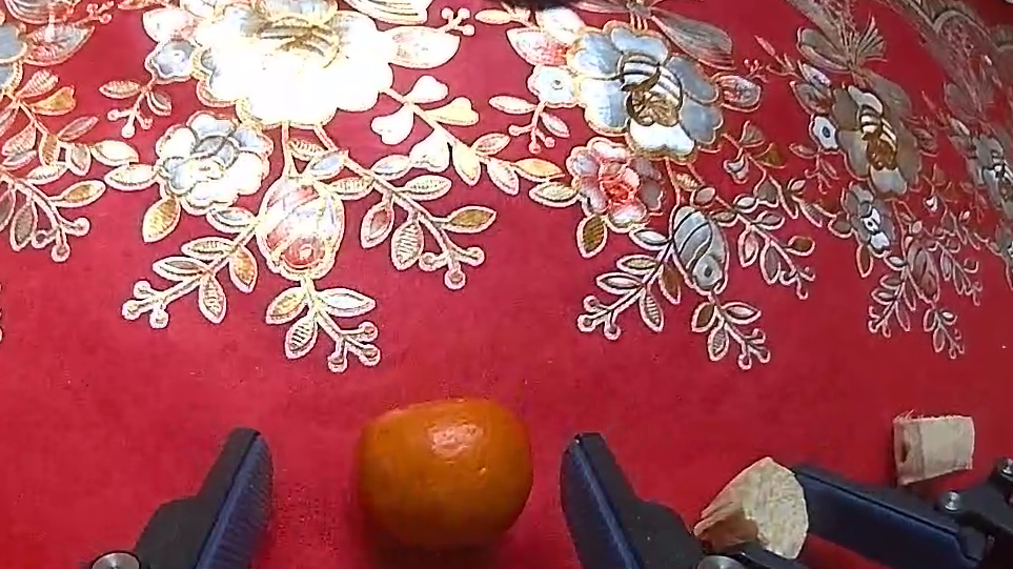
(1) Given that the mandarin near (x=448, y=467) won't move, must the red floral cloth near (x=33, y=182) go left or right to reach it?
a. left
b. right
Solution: b
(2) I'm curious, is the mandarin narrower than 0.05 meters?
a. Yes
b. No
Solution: a
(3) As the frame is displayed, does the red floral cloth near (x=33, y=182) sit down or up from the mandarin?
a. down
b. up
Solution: b
